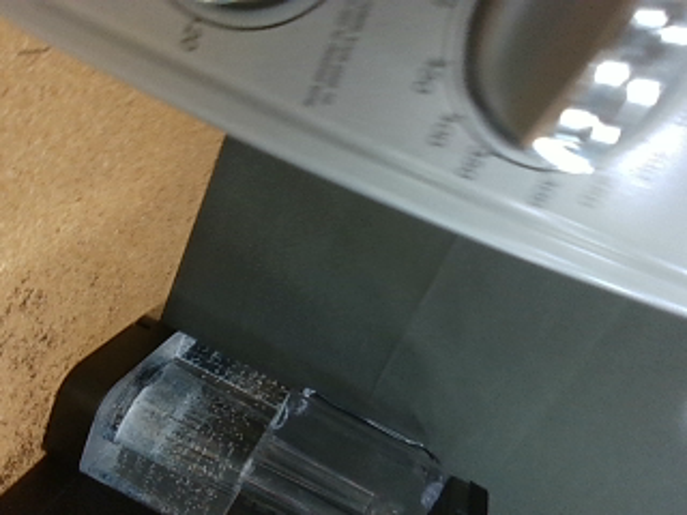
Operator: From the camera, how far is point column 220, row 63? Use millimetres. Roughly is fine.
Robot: 115 millimetres
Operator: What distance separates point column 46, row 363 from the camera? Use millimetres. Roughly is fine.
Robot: 403 millimetres
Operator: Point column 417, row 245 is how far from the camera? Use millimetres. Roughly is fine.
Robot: 490 millimetres
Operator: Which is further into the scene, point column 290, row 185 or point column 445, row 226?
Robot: point column 290, row 185
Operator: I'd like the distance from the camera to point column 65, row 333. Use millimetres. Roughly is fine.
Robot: 410 millimetres
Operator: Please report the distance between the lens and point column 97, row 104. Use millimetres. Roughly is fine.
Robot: 319 millimetres
